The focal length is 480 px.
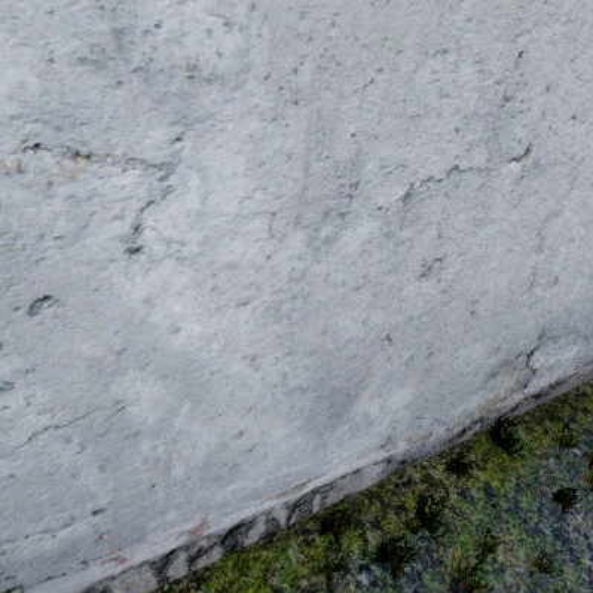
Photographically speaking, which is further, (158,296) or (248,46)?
(158,296)

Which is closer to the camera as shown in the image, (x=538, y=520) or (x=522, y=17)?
(x=522, y=17)

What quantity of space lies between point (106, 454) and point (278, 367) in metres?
1.06

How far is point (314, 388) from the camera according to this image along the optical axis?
3.47m

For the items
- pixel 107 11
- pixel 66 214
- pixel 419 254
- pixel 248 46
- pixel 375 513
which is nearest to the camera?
pixel 107 11

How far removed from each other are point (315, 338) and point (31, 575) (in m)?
2.27

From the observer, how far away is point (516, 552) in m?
4.56

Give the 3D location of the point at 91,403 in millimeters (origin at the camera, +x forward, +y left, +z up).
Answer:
(2665, 1023, -528)

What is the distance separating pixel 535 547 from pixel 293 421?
9.70 ft

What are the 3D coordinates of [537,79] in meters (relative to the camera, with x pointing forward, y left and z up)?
(2.51, -1.41, 1.27)

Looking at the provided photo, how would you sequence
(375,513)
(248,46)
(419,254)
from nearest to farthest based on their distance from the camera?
(248,46) → (419,254) → (375,513)

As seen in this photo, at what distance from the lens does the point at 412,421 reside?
178 inches

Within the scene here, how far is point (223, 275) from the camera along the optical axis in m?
2.49

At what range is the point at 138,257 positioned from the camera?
7.30 feet

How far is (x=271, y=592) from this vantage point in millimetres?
4243

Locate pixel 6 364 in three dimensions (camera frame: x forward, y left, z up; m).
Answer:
(2.31, 1.24, -0.28)

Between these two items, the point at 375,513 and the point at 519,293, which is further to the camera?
the point at 375,513

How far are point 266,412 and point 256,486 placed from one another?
2.93 feet

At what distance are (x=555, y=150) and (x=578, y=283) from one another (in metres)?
1.93

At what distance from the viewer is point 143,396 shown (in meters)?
2.79

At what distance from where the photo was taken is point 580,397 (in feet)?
20.0

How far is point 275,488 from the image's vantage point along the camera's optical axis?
13.5ft

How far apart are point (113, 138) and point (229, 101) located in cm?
46
